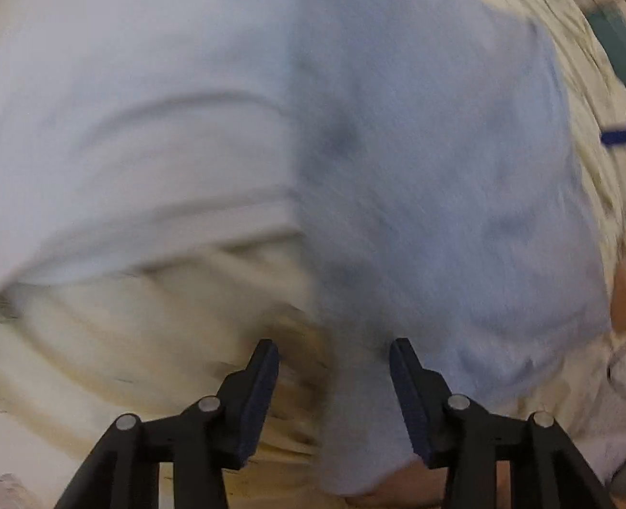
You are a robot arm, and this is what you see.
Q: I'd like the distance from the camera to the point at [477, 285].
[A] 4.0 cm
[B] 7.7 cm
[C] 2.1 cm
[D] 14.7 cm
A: [D]
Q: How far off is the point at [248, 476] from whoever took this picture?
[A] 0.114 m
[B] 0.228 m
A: [A]
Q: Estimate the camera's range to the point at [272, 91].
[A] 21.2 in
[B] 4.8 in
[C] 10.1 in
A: [B]
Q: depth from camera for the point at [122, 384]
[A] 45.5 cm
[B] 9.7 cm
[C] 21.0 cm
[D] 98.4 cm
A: [B]
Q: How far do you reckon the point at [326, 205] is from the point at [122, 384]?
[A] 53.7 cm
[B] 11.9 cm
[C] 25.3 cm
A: [B]
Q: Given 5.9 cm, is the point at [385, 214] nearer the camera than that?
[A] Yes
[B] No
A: [B]
